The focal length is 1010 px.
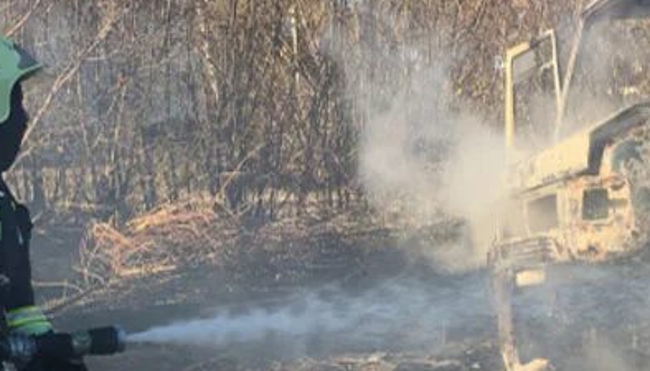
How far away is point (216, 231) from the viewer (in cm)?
1086

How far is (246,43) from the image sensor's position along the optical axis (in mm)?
12256

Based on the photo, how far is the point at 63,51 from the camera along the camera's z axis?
37.3 feet

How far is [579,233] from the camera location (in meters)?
5.29

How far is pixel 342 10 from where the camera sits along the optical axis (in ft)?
42.4

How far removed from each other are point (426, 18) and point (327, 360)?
7448 mm

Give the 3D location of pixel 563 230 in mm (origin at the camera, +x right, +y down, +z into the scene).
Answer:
(1320, 245, 5508)

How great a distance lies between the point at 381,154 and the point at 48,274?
15.0 feet

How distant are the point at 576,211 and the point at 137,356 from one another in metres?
3.70

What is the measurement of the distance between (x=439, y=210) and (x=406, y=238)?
84cm

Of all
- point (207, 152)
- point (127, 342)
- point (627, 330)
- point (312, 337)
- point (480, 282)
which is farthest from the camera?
point (207, 152)

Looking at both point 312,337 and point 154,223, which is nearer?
point 312,337

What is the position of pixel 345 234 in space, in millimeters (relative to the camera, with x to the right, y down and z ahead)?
(242, 576, 11731)

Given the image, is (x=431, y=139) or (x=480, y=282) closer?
(x=480, y=282)

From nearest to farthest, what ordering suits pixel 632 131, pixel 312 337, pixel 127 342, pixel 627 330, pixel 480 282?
pixel 127 342 → pixel 632 131 → pixel 627 330 → pixel 312 337 → pixel 480 282

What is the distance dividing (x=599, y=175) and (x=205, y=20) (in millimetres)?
7924

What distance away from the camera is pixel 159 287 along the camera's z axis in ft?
32.2

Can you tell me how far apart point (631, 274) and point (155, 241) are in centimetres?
590

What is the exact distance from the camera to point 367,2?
518 inches

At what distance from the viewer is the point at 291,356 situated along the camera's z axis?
24.4 ft

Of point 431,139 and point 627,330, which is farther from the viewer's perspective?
point 431,139

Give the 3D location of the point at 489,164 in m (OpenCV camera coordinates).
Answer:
(1.97, -0.26, 11.99)

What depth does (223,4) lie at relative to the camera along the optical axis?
12.3 m
